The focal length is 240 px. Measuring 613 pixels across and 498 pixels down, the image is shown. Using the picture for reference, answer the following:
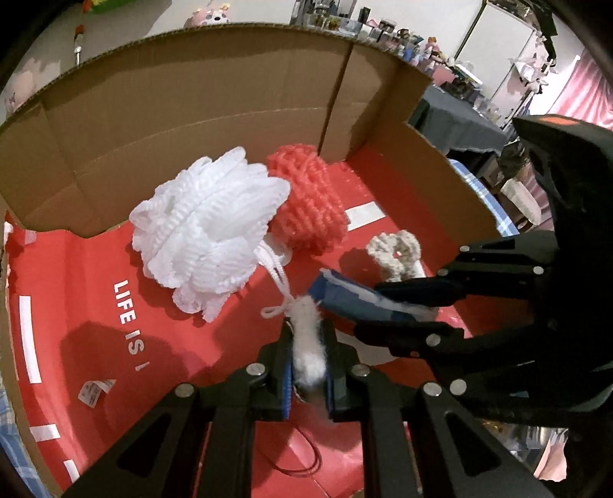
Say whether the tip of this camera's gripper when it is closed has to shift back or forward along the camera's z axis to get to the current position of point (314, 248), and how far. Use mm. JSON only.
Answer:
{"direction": "forward", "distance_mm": 45}

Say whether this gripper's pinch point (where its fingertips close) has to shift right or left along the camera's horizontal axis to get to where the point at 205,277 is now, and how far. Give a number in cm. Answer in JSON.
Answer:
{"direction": "left", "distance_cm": 4.9}

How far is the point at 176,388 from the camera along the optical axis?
0.064 metres

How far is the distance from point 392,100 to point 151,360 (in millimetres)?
300

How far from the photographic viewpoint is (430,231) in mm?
208

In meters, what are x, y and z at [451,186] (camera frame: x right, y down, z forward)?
(0.131, -0.072, 0.176)

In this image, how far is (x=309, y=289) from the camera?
151 mm

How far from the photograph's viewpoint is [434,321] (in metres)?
0.102

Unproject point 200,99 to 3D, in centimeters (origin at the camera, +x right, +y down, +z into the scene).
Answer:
(-6.9, -10.8, 11.3)

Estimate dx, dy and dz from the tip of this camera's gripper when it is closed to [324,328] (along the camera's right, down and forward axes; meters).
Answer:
(0.009, -0.005, -0.023)

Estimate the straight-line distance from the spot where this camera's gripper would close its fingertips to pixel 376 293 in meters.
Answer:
0.047

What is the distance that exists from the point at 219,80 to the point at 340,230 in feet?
0.440

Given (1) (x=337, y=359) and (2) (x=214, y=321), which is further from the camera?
(2) (x=214, y=321)

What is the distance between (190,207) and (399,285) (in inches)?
4.86

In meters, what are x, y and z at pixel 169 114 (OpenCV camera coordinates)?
(-0.089, -0.098, 0.109)

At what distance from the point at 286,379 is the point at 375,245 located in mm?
118

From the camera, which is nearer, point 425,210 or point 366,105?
point 366,105

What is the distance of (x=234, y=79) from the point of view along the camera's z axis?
11.2 centimetres

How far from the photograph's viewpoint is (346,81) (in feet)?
0.492

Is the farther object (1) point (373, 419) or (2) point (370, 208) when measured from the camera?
(2) point (370, 208)

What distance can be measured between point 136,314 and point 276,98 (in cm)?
18.4

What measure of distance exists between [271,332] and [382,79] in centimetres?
23.3

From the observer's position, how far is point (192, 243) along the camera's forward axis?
9.7cm

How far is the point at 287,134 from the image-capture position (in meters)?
0.180

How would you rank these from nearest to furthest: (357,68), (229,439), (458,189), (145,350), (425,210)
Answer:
(229,439), (145,350), (357,68), (458,189), (425,210)

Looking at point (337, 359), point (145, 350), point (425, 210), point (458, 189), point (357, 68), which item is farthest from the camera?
point (425, 210)

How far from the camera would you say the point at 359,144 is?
0.235 m
